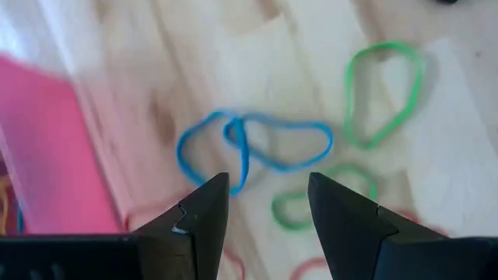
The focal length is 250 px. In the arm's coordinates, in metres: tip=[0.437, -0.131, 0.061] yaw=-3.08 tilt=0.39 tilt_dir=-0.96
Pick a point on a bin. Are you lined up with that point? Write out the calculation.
Bin: pixel (39, 156)
Going straight down, the gripper lands at: (286, 168)
Offset right in the picture ≈ -0.153 m
Offset up in the picture ≈ 0.009 m
Picture right, in the arm's axes = (cos(yaw), sin(yaw)) = (cos(-3.08), sin(-3.08)) = (-0.998, -0.062)
Picture up, in the arm's axes = (-sin(yaw), cos(yaw)) = (0.062, -0.998)
Move = offset right * picture right + offset up * picture up = -0.153 * (-0.998, -0.062) + 0.009 * (0.062, -0.998) = (0.153, 0.001) m
Target = tip + move = (0.437, -0.131) + (0.153, 0.001) = (0.590, -0.130) m
Distance to move = sqrt(0.153^2 + 0.001^2) = 0.153 m
Lined up (within 0.02 m)? 0.153 >= 0.02, so no
